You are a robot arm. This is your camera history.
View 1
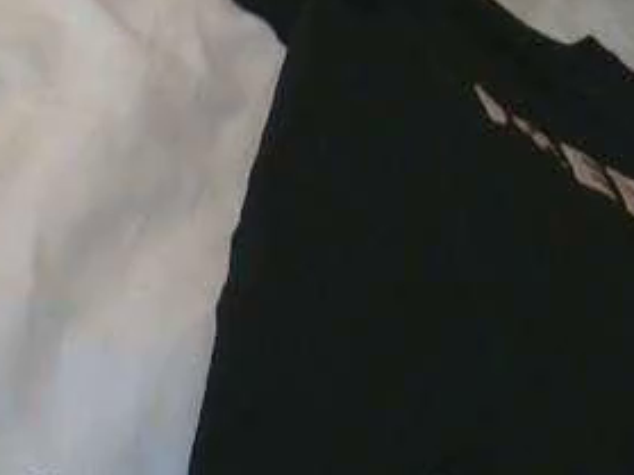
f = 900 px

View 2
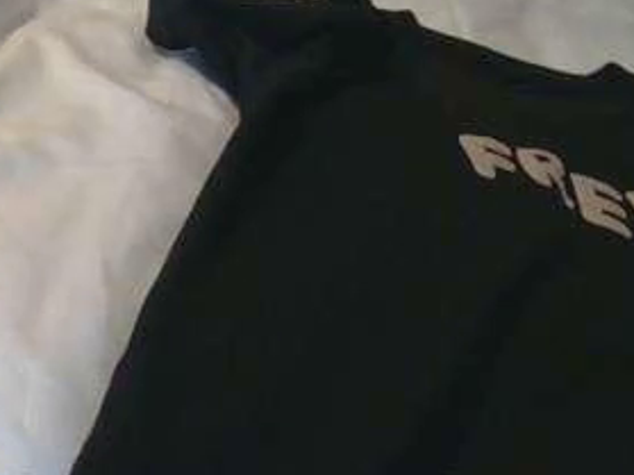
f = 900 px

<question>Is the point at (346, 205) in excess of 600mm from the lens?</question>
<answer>no</answer>
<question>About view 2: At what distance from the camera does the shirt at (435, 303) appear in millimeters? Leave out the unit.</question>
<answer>401</answer>
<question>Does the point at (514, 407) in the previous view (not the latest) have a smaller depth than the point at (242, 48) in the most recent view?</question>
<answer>yes</answer>
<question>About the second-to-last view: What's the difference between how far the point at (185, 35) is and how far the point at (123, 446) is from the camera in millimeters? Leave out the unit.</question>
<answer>189</answer>
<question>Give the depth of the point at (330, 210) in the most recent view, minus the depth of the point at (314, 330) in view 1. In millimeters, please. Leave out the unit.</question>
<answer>98</answer>
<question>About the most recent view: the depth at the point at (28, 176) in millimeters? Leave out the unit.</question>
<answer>414</answer>
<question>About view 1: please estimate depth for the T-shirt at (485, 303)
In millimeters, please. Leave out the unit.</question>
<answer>417</answer>
